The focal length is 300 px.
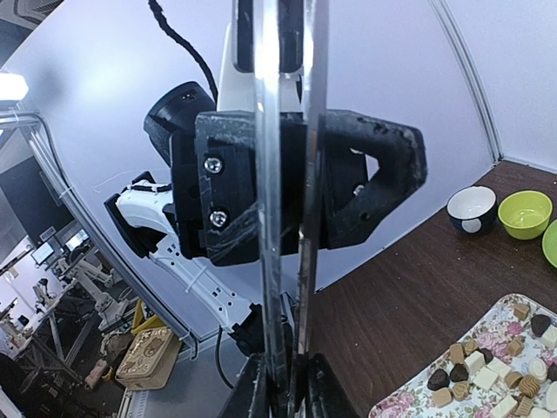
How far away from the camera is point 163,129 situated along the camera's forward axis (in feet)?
0.68

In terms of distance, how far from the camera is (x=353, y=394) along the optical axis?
397mm

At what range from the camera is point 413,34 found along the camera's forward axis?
58.9 centimetres

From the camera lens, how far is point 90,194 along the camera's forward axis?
1.920 feet

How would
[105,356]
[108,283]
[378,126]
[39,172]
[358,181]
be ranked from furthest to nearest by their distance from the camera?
[105,356] > [108,283] > [39,172] > [358,181] > [378,126]

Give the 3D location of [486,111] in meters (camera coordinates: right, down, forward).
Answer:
(0.557, -0.260, 0.650)

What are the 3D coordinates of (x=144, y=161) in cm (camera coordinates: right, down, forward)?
(-30.0, -9.8, 58.6)

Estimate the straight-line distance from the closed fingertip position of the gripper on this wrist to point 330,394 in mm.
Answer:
30

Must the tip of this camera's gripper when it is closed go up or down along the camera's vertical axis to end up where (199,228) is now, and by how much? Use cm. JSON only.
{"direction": "up", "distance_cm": 4.4}

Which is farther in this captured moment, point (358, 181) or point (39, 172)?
point (39, 172)

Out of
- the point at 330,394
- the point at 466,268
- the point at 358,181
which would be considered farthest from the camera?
the point at 466,268

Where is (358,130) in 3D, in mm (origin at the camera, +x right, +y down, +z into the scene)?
(26, -27, 99)

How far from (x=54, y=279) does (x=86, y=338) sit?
0.94m

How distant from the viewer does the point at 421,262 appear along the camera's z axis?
0.56 m

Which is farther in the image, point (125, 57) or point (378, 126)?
point (125, 57)

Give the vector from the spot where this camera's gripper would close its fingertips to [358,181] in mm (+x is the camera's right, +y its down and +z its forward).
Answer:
(33, -66, 40)

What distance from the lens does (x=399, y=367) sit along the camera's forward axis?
1.294 feet

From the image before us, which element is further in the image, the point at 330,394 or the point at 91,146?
the point at 91,146

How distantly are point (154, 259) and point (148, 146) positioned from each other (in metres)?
0.26

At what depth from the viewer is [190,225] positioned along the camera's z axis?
14.4 centimetres

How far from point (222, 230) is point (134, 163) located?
56.2 cm

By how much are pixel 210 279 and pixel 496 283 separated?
19.42 inches

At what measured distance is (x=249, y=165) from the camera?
0.384 ft

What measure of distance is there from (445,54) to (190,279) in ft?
2.57

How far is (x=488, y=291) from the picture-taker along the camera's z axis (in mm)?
403

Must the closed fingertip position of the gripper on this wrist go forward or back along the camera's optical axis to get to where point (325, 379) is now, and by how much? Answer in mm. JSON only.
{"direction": "back", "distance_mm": 20}

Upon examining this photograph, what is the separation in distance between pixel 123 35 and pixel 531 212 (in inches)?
36.22
